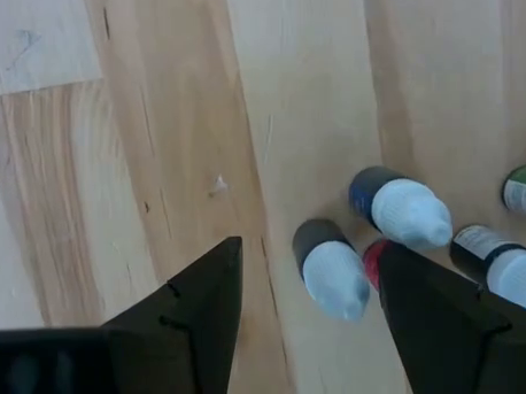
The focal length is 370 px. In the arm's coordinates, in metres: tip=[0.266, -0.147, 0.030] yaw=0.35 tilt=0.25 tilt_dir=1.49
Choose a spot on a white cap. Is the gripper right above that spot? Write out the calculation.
White cap: at (411, 217)
Going straight down, the gripper lands at: (315, 255)
Error right in the picture: about 0.022 m
Error up in the picture: about 0.013 m
Picture right, in the arm's axes = (cos(yaw), sin(yaw)) = (cos(0.35), sin(0.35)) = (0.939, 0.343)
Picture up, in the arm's axes = (-sin(yaw), cos(yaw)) = (-0.343, 0.939)
Move = error right * picture right + error up * picture up = 0.022 * (0.939, 0.343) + 0.013 * (-0.343, 0.939) = (0.016, 0.020) m
New position = tip + move = (0.266, -0.147) + (0.016, 0.020) = (0.282, -0.127) m
Length of the move = sqrt(0.016^2 + 0.020^2) = 0.026 m
Lined up (within 0.02 m)? 0.026 >= 0.02, so no
